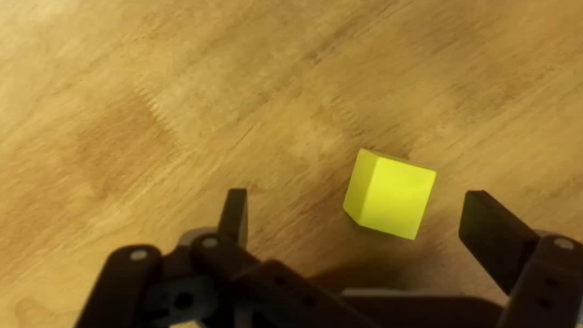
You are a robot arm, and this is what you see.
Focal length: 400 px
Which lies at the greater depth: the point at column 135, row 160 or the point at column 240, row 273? the point at column 135, row 160
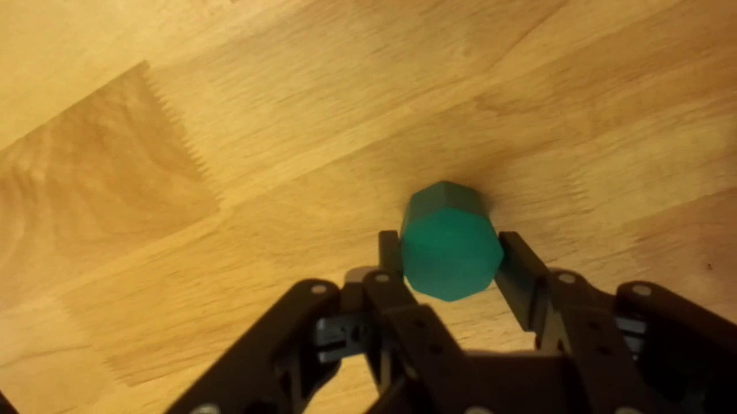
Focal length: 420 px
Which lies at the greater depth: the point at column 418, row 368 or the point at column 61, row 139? the point at column 61, row 139
